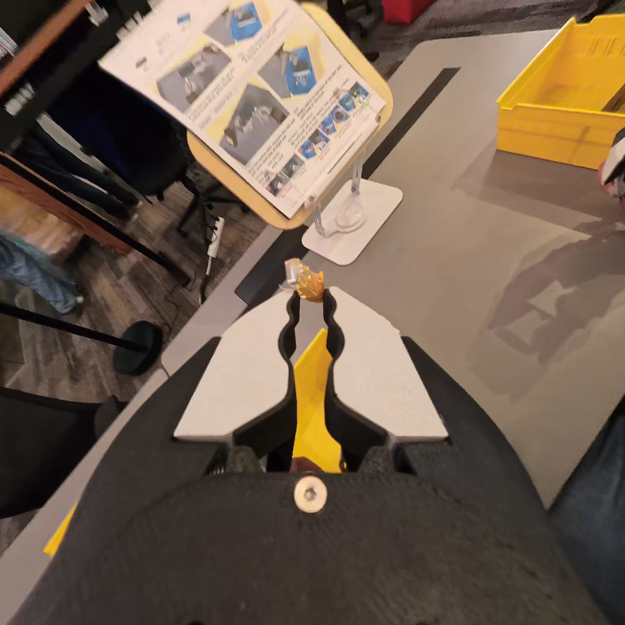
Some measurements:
How far is the spot at pixel [136, 207] to the spot at pixel [23, 327]? (in mm) Reply in plain English. -> Close to 1732mm.
The spot at pixel [23, 327] or the grey table @ [473, 270], which one's closer? Reply in plain English. -> The grey table @ [473, 270], it seems.
Let me know the depth of the tilted document stand @ [257, 101]. (in mm) Reply in plain English. -> Roughly 438mm.
I need to know: is the spot at pixel [136, 207] over 1000mm from the camera? Answer yes or no. -> Yes
Quick one: the spot at pixel [229, 261] or the spot at pixel [257, 34], which is farther out from the camera? Reply in plain English. -> The spot at pixel [229, 261] is the farther one.
the depth at the spot at pixel [463, 425]? (in mm) Reply in plain English. -> 65mm, roughly.
If you stretched a string from the tilted document stand @ [257, 101] straight to the spot at pixel [565, 203], how long would it be? (in mm) Reply in plain English. -> It's about 556mm.
Give me the depth of the spot at pixel [565, 203]. (in mm) Reply in plain English. -> That's 455mm.
